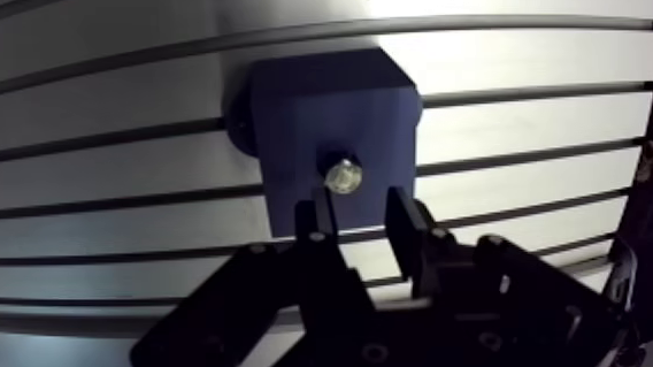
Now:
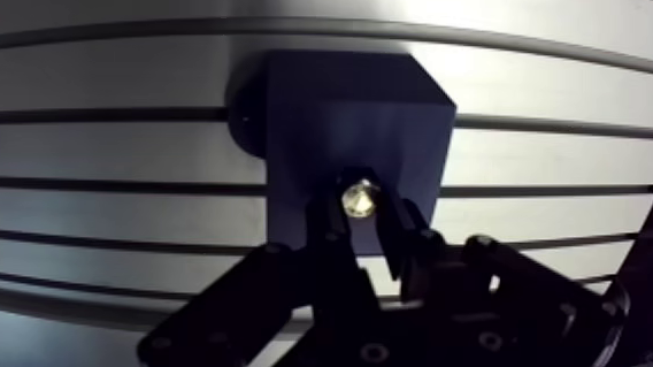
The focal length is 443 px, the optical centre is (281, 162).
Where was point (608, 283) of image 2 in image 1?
[610, 242]
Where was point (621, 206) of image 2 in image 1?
[607, 162]
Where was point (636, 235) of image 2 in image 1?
[628, 189]
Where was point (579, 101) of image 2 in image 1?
[540, 67]
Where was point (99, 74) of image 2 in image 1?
[97, 103]
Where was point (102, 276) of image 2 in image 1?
[123, 289]
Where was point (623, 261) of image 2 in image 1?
[621, 218]
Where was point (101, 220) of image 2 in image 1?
[116, 236]
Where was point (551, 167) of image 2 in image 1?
[524, 133]
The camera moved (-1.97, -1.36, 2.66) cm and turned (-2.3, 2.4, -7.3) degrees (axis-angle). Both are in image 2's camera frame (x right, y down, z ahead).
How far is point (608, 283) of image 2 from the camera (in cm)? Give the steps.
Match in image 1: (610, 242)
Lens distortion: too large to triangulate
Estimated depth ~ 32.4 cm
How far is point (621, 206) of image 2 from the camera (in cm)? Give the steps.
Match in image 1: (607, 162)
Lens distortion: too large to triangulate
Estimated depth ~ 27.4 cm
